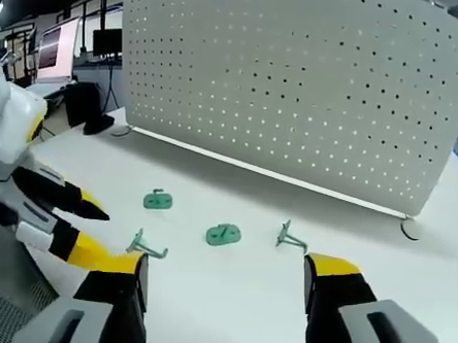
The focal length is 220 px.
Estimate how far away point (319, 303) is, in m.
0.063
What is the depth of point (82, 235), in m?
0.153
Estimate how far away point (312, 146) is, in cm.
34.4
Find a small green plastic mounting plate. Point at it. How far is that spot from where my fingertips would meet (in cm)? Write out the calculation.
Where the fingertips would meet: pixel (240, 243), depth ≈ 12.8 cm
Small green plastic mounting plate: pixel (220, 235), depth ≈ 26.8 cm
Forward = object depth - fingertip depth = 26.8 - 12.8 = 14.0 cm
Right of the fingertips ≈ -1.4 cm
Down from the fingertips ≈ 5.0 cm
Straight-line distance = sqrt(forward^2 + right^2 + down^2) = sqrt(14.0^2 + (-1.4)^2 + 5.0^2) = 14.9 cm
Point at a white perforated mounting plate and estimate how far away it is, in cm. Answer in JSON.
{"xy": [323, 78], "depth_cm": 28.9}
